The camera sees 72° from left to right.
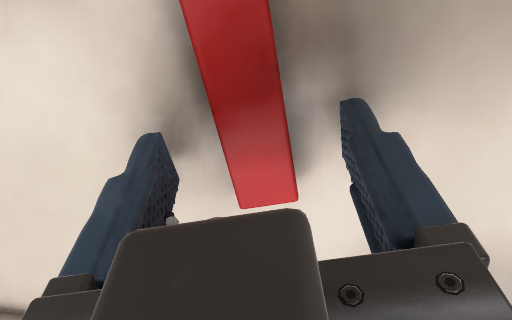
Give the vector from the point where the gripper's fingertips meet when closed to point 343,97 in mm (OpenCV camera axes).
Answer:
(41, -21, 2)

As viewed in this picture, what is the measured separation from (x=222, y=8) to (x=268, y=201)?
0.297ft

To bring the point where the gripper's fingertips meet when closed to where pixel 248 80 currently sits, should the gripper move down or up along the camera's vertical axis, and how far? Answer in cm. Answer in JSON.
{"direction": "up", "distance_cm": 2.3}

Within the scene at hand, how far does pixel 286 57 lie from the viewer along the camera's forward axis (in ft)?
0.49

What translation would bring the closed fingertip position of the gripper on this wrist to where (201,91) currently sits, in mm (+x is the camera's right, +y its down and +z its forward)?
(-23, -23, -1)

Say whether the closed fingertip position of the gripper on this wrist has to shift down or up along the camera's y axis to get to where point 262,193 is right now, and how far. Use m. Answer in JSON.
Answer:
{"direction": "down", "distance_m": 0.024}

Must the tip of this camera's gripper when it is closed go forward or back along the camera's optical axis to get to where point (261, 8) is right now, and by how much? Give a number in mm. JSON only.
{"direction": "back", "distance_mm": 38}

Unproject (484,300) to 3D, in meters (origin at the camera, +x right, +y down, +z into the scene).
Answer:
(0.039, 0.024, 0.060)

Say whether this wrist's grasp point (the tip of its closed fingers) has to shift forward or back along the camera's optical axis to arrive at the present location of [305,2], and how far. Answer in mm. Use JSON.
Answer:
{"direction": "back", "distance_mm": 22}

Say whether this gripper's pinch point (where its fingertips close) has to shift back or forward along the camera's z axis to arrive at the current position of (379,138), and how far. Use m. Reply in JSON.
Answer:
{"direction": "back", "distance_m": 0.040}

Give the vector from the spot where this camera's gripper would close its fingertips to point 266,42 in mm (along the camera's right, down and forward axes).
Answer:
(5, -35, -31)

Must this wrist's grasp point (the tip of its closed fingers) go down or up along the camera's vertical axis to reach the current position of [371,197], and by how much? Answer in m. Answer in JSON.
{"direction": "down", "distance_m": 0.018}

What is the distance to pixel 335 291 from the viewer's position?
0.07 m

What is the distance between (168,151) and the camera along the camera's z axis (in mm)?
159

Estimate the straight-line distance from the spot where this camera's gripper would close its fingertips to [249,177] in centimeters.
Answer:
1.7

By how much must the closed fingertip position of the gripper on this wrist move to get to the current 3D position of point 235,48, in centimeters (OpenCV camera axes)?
(-0.7, -3.3, -3.0)

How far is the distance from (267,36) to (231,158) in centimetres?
5.5

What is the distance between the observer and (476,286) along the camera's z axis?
0.205ft

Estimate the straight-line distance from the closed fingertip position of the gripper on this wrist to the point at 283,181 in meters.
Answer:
0.02

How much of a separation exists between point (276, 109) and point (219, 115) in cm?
2.3
